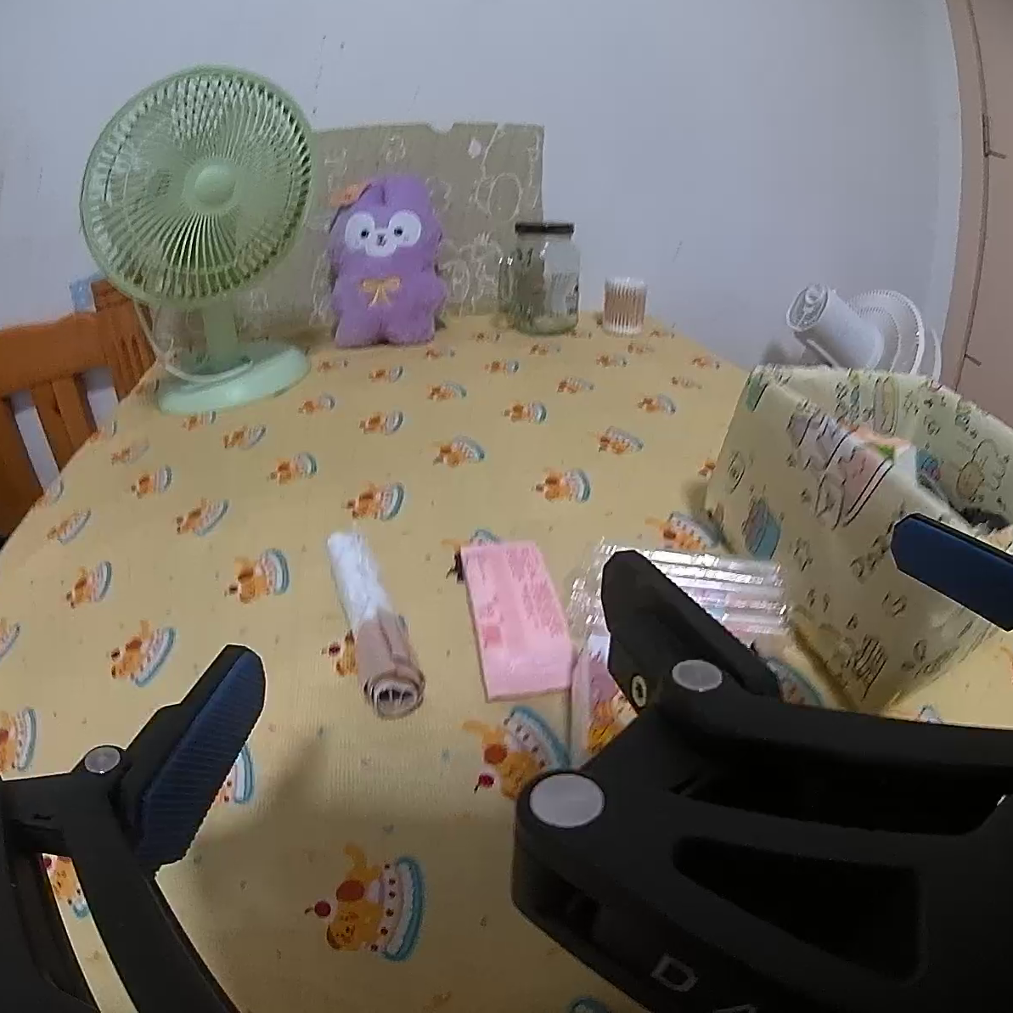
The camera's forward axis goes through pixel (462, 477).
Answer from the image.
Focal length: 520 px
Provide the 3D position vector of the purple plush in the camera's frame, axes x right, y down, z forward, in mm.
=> (-98, -263, 554)
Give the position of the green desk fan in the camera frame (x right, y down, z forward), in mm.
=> (-217, -220, 343)
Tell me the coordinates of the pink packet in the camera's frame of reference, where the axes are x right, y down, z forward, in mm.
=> (20, 50, 223)
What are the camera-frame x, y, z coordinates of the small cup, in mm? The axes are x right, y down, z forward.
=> (198, -251, 612)
